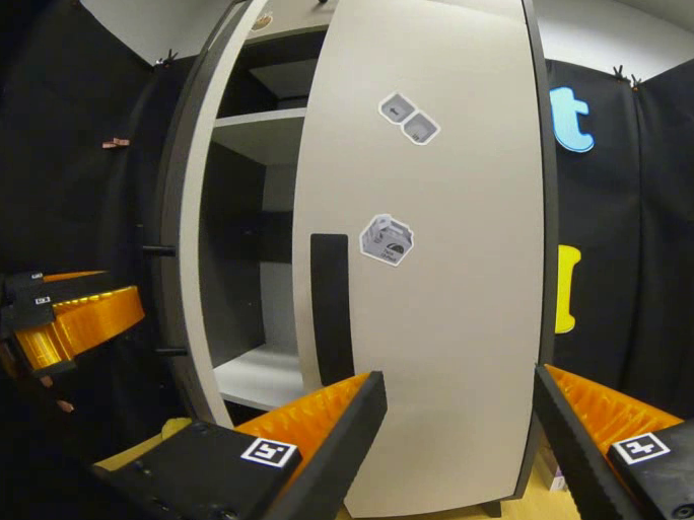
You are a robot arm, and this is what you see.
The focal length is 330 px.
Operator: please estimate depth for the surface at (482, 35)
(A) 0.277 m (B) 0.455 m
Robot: (A) 0.277 m
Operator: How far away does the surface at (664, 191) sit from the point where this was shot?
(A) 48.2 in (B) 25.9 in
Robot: (B) 25.9 in
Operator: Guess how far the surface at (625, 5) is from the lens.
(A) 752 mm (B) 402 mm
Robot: (A) 752 mm
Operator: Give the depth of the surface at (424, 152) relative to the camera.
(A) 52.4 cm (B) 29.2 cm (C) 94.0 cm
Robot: (B) 29.2 cm
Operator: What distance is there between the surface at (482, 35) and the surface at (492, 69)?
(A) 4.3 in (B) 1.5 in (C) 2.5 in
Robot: (C) 2.5 in
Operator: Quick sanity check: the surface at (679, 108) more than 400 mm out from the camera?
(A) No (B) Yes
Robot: (B) Yes
